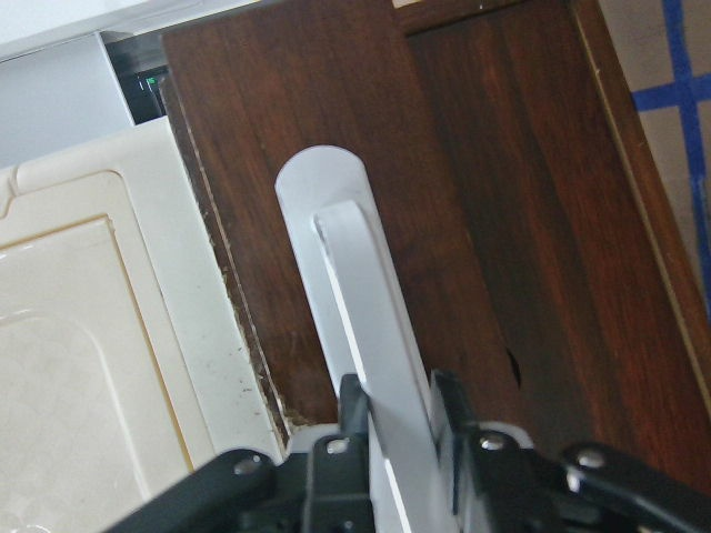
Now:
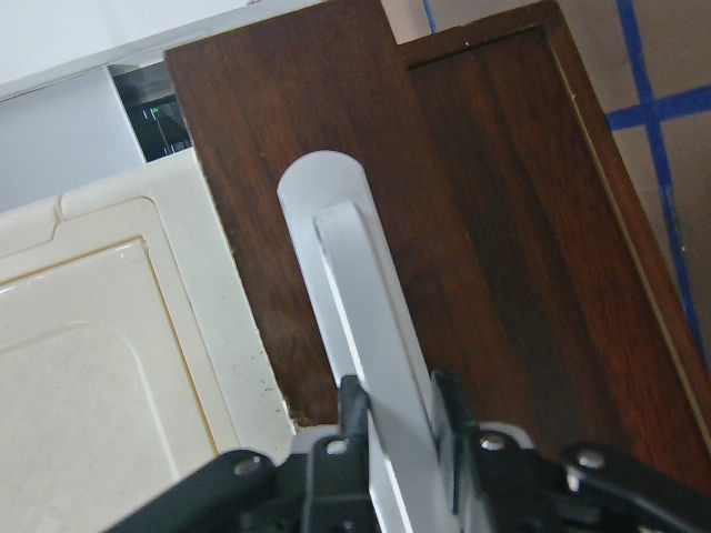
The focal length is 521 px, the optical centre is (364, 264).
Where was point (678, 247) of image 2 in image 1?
[706, 245]
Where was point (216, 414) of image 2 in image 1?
[188, 416]
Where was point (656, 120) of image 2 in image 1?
[692, 100]
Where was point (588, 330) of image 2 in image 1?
[602, 333]
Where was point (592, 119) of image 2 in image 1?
[617, 98]
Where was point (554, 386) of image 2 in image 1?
[563, 394]
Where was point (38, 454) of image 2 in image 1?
out of view
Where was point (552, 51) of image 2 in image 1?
[576, 19]
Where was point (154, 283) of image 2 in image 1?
[121, 269]
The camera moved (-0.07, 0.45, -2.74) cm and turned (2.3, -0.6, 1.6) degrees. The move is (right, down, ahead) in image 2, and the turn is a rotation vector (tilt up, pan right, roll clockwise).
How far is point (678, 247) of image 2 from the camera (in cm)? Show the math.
Same point in image 1: (706, 245)
Lens distortion: small
Corrected for the turn = (706, 245) rotated by (-2.3, 0.6, -1.6) degrees = (713, 256)
Disparity in x = 713 - 678 = 35 px
Pixels from centre = 713 - 364 = 349 px
Depth = (focal length * move right - pixels from centre * move ahead) / disparity = (521 * (-0.07) - 349 * (-2.74)) / 35 = (-36.47 - (-956.26)) / 35 = 919.79 / 35 = 26.3 cm
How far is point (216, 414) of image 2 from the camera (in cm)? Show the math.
Same point in image 1: (188, 416)
Lens distortion: small
Corrected for the turn = (188, 416) rotated by (-2.3, 0.6, -1.6) degrees = (196, 443)
Disparity in y = 443 - 414 = 29 px
Pixels from centre = 443 - 264 = 179 px
Depth = (focal length * move down - pixels from centre * move ahead) / disparity = (521 * 0.45 - 179 * (-2.74)) / 29 = (234.45 - (-490.46)) / 29 = 724.91 / 29 = 25.0 cm
